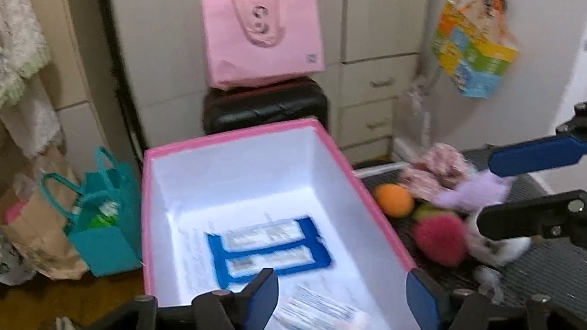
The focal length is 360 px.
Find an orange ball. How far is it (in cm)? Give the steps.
Position in the image: (394, 200)
Opposite edges: (384, 184), (405, 217)
Apparent size = √((405 − 384)² + (217 − 184)²) = 39 px
Real size ≈ 5.0 cm
Depth = focal length × real size / apparent size = 360 × 5.0 / 39 = 46.2 cm
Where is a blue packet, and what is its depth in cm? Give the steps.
Position in the image: (268, 251)
Opposite edges: (212, 262), (323, 240)
Apparent size = √((323 − 212)² + (262 − 240)²) = 113 px
Real size ≈ 12.8 cm
Depth = focal length × real size / apparent size = 360 × 12.8 / 113 = 40.8 cm
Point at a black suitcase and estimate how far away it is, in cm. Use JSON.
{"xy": [265, 109], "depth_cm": 92.1}
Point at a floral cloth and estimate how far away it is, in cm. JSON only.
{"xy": [439, 166], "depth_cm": 45.7}
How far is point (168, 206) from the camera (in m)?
0.408
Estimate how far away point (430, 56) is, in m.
1.266
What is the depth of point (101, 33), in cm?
94.4
